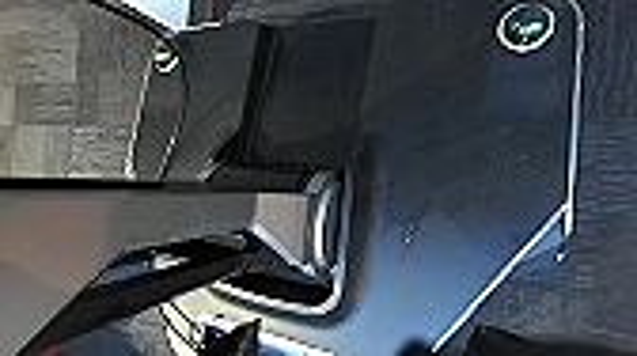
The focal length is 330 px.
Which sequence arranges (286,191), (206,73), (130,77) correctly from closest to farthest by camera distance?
(286,191) → (206,73) → (130,77)

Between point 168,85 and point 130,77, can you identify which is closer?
point 168,85

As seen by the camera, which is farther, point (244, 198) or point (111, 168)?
point (111, 168)

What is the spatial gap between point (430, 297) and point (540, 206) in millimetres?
153

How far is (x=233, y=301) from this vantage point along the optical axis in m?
0.46

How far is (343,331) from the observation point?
40.2 centimetres

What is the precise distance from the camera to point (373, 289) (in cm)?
39.6

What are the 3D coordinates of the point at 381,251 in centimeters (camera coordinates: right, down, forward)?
(8.6, 8.6, 39.9)

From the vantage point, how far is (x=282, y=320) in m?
0.43

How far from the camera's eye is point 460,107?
1.290 ft

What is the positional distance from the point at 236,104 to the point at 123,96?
27.59 inches

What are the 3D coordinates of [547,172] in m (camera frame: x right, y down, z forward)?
(0.255, -0.009, 0.352)

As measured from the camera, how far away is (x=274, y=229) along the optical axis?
0.31 m

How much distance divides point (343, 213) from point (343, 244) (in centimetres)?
3.7

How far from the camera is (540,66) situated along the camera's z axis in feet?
1.20

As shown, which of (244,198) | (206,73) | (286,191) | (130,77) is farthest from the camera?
(130,77)

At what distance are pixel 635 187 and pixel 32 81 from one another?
5.698 feet

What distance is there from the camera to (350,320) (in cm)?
40.0

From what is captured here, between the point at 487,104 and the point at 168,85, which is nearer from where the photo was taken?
the point at 487,104

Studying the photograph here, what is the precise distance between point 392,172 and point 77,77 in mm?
1178

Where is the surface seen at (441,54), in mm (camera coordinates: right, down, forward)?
(165, -157, 411)

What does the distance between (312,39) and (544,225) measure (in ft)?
1.35

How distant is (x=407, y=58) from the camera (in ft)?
1.40
